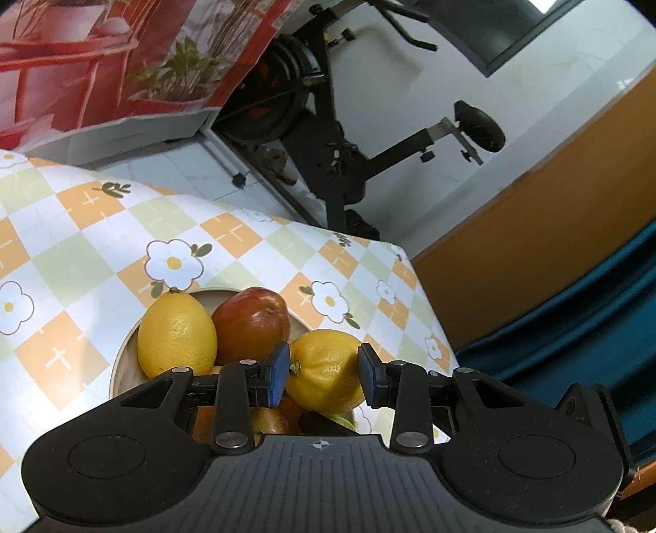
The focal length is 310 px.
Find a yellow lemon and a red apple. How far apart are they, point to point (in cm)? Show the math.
Yellow lemon: at (323, 369), depth ≈ 15.2 cm
Red apple: at (252, 323), depth ≈ 20.6 cm
Offset across the image ≈ 5.1 cm
Depth offset = 20.6 - 15.2 = 5.4 cm
Straight-line distance = √(offset across the image² + depth offset²) = √(5.1² + 5.4²) = 7.4 cm
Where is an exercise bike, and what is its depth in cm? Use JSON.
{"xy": [328, 135], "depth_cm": 97.1}
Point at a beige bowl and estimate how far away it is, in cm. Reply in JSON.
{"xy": [122, 352], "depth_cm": 16.2}
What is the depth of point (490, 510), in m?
0.036
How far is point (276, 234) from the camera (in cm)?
37.0
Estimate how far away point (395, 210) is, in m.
1.357
